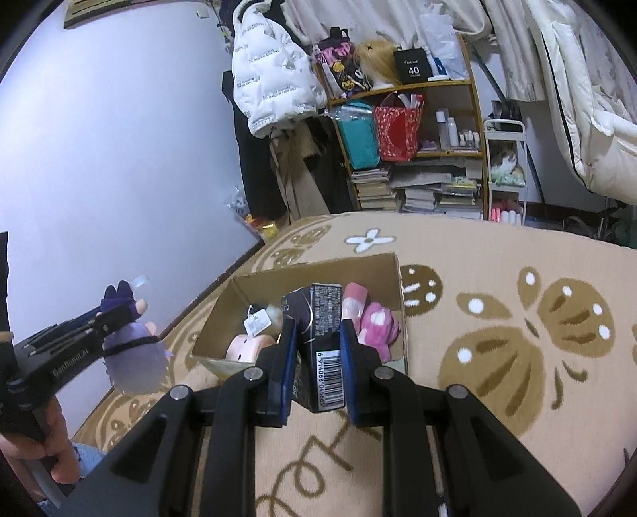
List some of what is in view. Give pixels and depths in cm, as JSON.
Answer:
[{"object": "dark tissue pack", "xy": [322, 338], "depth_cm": 10.8}, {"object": "box", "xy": [318, 271], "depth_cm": 32.4}, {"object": "beige patterned rug", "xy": [497, 318], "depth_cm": 27.2}, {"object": "tagged toy", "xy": [254, 322], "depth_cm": 35.3}, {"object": "pink plush", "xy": [376, 322], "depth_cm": 27.3}]

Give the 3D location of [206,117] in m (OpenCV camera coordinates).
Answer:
(-0.623, -0.819, 1.088)

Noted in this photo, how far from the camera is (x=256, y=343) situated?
0.315 meters

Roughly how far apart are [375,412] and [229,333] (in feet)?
1.035

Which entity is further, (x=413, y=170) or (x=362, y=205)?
(x=362, y=205)

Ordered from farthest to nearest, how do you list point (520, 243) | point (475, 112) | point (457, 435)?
point (475, 112) > point (520, 243) > point (457, 435)

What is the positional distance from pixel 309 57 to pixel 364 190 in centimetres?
73.7

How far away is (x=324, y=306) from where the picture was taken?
115 millimetres

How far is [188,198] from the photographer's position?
3.700ft

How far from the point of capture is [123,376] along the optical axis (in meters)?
0.147

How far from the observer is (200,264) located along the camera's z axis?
1251 mm

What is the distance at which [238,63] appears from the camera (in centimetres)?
74.0

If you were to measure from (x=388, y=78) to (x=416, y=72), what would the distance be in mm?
146

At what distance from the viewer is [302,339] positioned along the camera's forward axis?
0.364ft

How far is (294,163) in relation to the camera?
1169mm

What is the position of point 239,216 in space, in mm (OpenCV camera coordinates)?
(-427, -262, 1286)

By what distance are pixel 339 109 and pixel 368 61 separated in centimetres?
29.2

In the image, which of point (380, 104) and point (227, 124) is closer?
point (380, 104)
